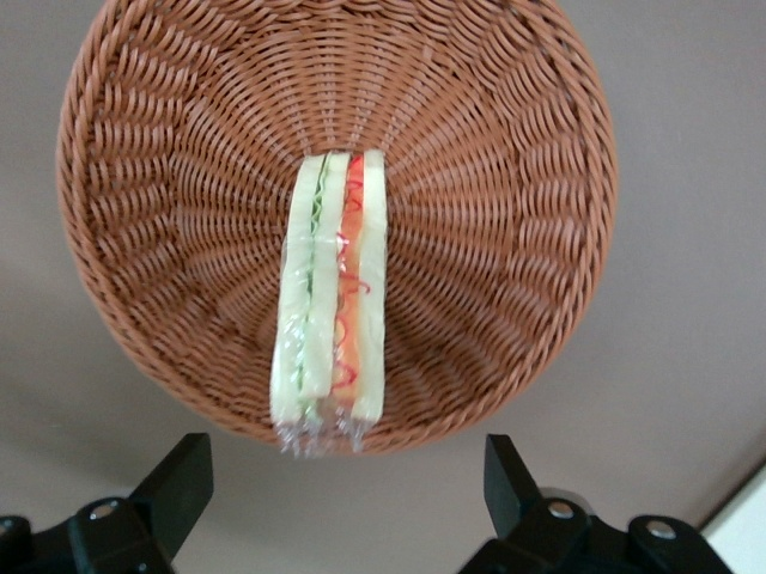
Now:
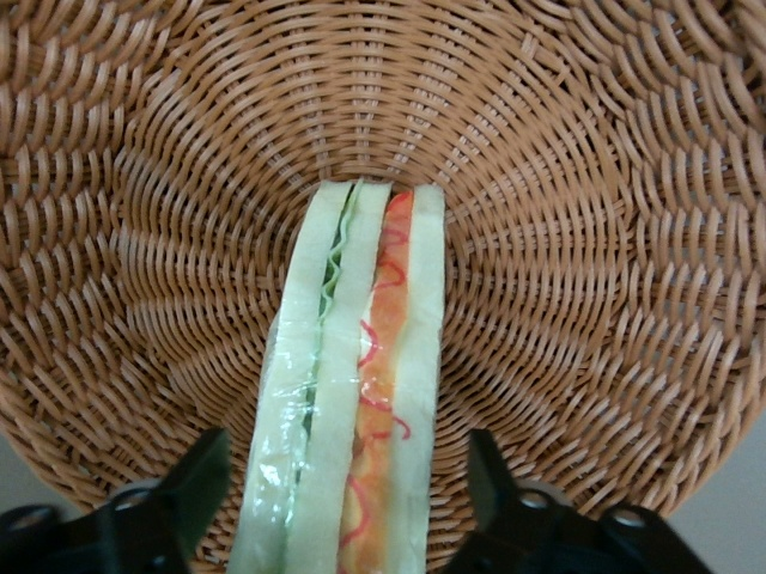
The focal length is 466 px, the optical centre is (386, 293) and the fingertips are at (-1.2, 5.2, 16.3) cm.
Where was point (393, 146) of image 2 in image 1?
[349, 128]
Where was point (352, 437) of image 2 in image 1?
[336, 295]
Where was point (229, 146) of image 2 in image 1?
[243, 142]
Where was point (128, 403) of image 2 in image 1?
[194, 327]
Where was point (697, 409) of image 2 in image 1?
[565, 275]
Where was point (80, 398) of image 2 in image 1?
[164, 322]
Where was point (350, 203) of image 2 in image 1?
[324, 167]
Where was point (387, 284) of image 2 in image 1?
[350, 210]
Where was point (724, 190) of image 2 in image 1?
[556, 129]
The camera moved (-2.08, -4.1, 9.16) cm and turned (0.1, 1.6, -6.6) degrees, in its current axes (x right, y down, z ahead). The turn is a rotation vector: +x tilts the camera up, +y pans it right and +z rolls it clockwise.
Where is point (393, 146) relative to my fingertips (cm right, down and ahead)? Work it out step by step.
Match in image 1: (349, 128)
Lens distortion: small
Without the rotation = (349, 128) rotated by (-0.1, -1.6, 6.6) degrees = (355, 125)
Parallax in x = 355 - 393 = -38 px
Pixels from centre = 355 - 386 = -31 px
Depth = (focal length * move right - pixels from centre * move ahead) / parallax = (466 * (-2.08) - (-31) * 9.16) / (-38) = (-969.28 - (-283.96)) / (-38) = -685.32 / (-38) = 18.0 cm
Right of the camera = (x - centre x) * depth / focal length = (393 - 386) * 18.0 / 466 = 0.3 cm
Down from the camera = (y - centre y) * depth / focal length = (146 - 293) * 18.0 / 466 = -5.7 cm
From the fingertips = (right, down, depth) - fingertips = (0.3, -5.7, 18.0) - (-1.2, 5.2, 16.3) = (1.5, -10.9, 1.7) cm
Between the fingers? no
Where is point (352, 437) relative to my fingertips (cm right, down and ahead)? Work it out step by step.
Match in image 1: (336, 295)
Lens distortion: small
Without the rotation = (336, 295) rotated by (-0.1, -1.6, 6.6) degrees = (323, 289)
Parallax in y = 289 - 437 = -148 px
Pixels from centre = 289 - 293 = -4 px
Depth = (focal length * move down - pixels from centre * move ahead) / parallax = (466 * (-4.1) - (-4) * 9.16) / (-148) = (-1910.6 - (-36.64)) / (-148) = -1873.96 / (-148) = 12.7 cm
Right of the camera = (x - centre x) * depth / focal length = (352 - 386) * 12.7 / 466 = -0.9 cm
Down from the camera = (y - centre y) * depth / focal length = (437 - 293) * 12.7 / 466 = 3.9 cm
From the fingertips = (right, down, depth) - fingertips = (-0.9, 3.9, 12.7) - (-1.2, 5.2, 16.3) = (0.3, -1.3, -3.6) cm
Between the fingers? no
